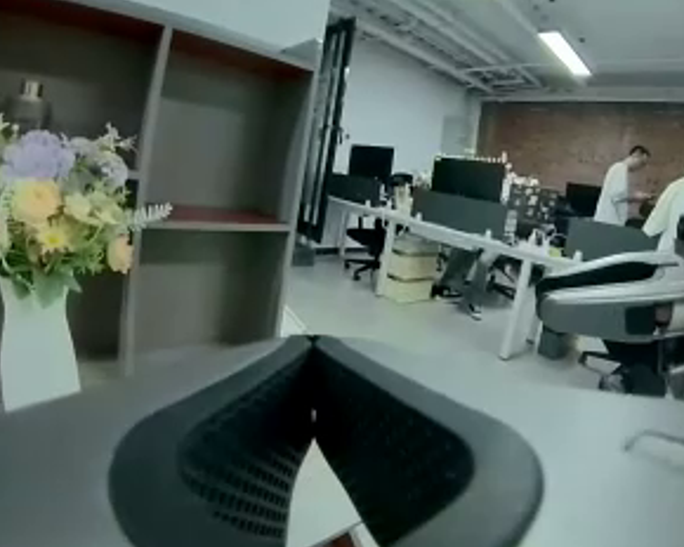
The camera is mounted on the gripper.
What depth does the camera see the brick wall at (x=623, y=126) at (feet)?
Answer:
About 11.8 ft.
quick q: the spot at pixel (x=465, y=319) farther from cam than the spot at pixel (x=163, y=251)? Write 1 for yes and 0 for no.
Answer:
1
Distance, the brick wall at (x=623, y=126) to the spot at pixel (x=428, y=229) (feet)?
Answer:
Approximately 10.8 ft.
